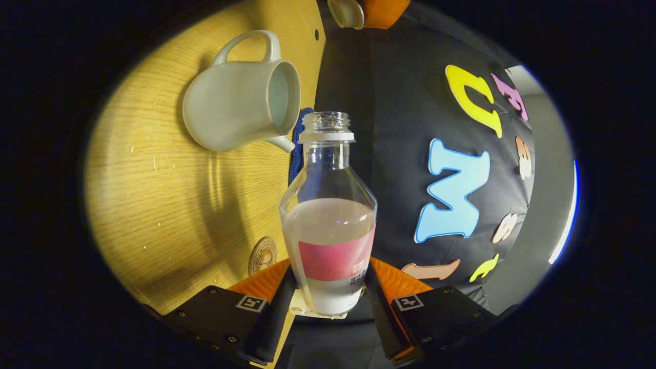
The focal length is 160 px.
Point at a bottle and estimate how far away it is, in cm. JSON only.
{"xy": [329, 205], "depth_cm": 7.8}
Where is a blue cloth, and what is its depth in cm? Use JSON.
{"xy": [297, 152], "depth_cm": 30.2}
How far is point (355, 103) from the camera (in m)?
0.392
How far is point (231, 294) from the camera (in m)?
0.060
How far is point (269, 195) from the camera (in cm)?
25.7
